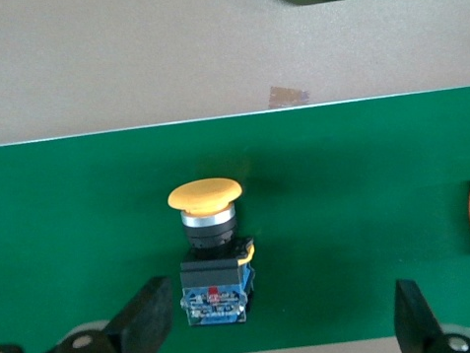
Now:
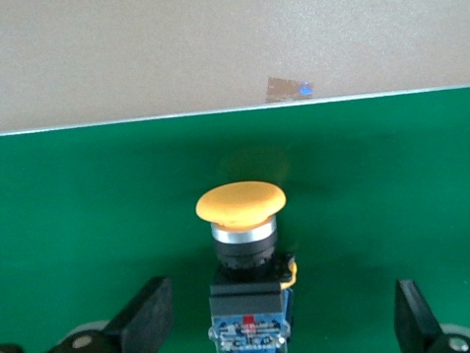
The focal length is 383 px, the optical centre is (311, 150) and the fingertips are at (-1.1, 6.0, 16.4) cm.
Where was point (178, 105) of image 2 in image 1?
[193, 112]
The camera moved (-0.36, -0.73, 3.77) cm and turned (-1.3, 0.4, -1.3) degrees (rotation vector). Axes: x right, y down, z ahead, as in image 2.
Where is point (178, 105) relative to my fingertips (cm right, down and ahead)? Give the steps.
Same point in image 1: (193, 112)
Lens distortion: small
With the camera's turn undone = (193, 112) rotated by (1.3, -0.4, 1.3) degrees = (191, 100)
Parallax in x = 191 - 178 = 13 px
Pixels from centre = 191 - 311 = -120 px
Depth = (focal length * move right - pixels from centre * move ahead) / parallax = (383 * (-0.36) - (-120) * 3.77) / 13 = (-137.88 - (-452.4)) / 13 = 314.52 / 13 = 24.2 cm
Right of the camera = (x - centre x) * depth / focal length = (178 - 311) * 24.2 / 383 = -8.4 cm
Down from the camera = (y - centre y) * depth / focal length = (105 - 150) * 24.2 / 383 = -2.8 cm
From the fingertips = (right, down, depth) - fingertips = (-8.4, -2.8, 24.2) - (-1.1, 6.0, 16.4) = (-7.3, -8.8, 7.8) cm
Would the fingertips close on that exact spot? no
